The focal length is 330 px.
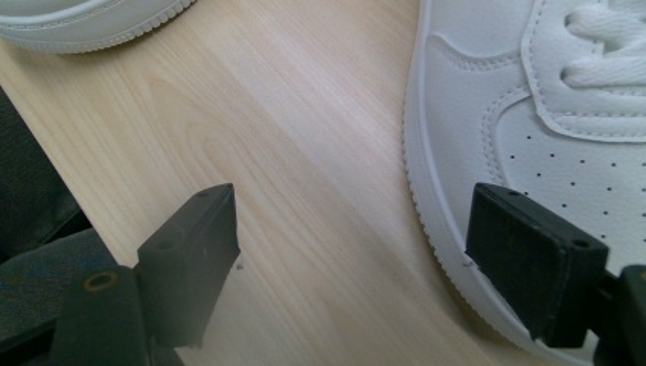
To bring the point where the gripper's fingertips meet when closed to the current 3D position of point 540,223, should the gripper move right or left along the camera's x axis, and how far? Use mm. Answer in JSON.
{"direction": "right", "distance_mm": 38}

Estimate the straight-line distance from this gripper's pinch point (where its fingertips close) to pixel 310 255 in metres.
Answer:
0.060

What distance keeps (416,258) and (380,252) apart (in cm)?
1.8

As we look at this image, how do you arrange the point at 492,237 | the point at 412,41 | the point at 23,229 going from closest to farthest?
the point at 492,237 < the point at 412,41 < the point at 23,229

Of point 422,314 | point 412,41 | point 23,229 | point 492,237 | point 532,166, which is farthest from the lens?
point 23,229

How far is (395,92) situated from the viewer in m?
0.176

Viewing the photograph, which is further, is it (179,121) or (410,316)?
(179,121)

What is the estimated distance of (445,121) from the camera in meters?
0.130

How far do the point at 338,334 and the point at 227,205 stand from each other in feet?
0.317

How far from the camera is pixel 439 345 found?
15.2cm

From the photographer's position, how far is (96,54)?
19.4 cm

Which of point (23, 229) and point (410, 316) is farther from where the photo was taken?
point (23, 229)

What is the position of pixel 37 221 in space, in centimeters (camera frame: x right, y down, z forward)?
(-31.0, 4.1, 35.8)

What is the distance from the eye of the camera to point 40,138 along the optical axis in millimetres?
187

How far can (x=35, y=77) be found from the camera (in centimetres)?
19.4

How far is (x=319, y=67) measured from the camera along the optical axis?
0.182 meters

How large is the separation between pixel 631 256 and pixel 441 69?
8.8cm

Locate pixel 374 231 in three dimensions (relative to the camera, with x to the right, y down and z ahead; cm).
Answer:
(2.6, 2.3, 16.4)

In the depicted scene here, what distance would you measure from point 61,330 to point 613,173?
13.9 centimetres

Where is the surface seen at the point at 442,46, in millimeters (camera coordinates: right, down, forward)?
(49, -56, 133)

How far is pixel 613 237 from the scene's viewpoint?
99mm

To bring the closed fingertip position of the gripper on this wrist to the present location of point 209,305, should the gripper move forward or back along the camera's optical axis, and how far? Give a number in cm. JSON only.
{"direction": "back", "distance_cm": 3.4}

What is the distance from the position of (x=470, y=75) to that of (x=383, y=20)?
86mm

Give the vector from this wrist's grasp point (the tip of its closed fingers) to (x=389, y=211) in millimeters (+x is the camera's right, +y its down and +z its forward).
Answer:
(25, 5, 53)

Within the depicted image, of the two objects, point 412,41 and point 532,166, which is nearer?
point 532,166

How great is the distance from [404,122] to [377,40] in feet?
0.172

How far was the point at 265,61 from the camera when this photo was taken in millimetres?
185
